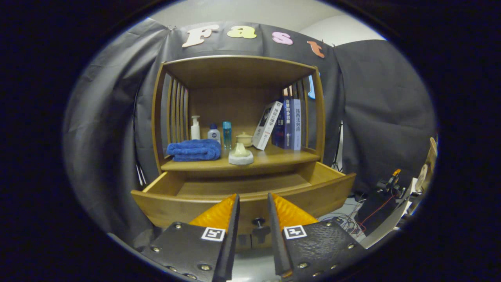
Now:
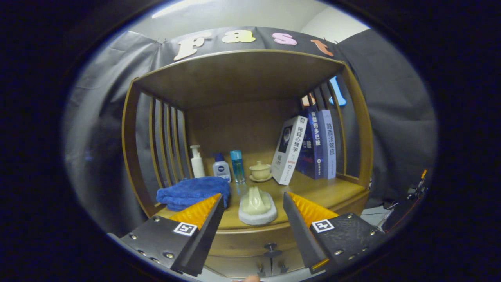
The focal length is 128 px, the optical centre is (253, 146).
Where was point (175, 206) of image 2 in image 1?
[181, 156]
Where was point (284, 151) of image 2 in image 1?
[263, 125]
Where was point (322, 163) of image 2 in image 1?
[290, 137]
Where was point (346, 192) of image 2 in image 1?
[304, 156]
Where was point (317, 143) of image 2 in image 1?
[287, 122]
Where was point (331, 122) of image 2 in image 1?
[299, 108]
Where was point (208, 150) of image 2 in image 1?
[205, 120]
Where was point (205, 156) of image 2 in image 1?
[201, 125]
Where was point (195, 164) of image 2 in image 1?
[194, 130]
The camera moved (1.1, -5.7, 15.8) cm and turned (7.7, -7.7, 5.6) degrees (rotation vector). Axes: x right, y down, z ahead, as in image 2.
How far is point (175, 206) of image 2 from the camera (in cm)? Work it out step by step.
In image 1: (181, 156)
Lens distortion: too large to triangulate
Depth by eye ≈ 22.8 cm
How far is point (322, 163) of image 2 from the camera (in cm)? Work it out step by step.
In image 1: (290, 137)
Lens distortion: too large to triangulate
Depth by eye ≈ 37.3 cm
